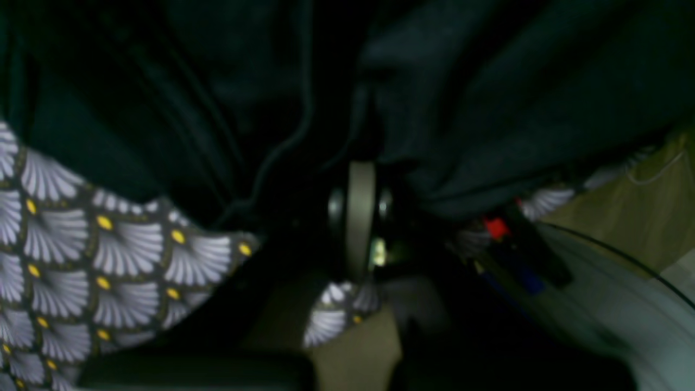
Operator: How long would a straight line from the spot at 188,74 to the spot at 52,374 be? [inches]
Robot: 6.1 in.
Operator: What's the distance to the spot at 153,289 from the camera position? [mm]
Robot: 123 mm.
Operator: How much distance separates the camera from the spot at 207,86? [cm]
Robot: 9.6 cm.
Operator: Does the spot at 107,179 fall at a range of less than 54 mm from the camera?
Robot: No.
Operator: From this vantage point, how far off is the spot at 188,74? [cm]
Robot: 9.4 cm.
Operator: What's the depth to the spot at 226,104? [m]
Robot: 0.097 m.
